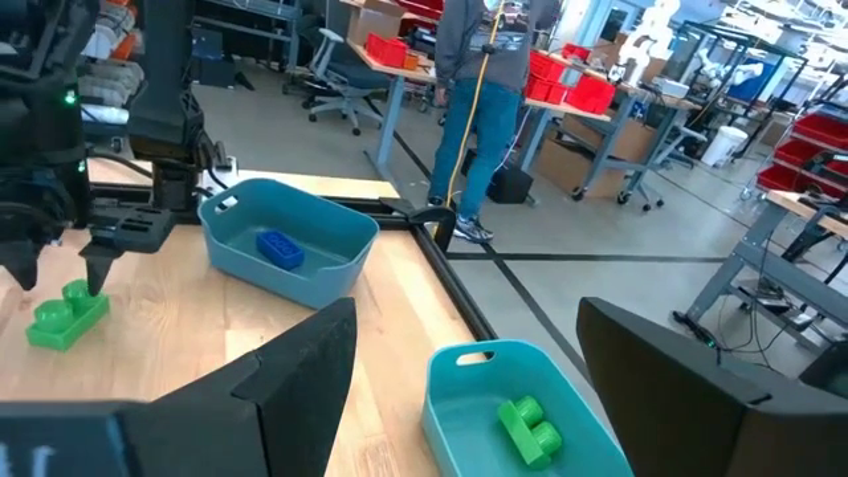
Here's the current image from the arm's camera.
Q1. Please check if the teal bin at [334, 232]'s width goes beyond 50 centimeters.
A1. no

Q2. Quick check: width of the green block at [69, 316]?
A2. 4.1 centimeters

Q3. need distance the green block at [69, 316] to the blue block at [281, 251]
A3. 23.0 centimeters

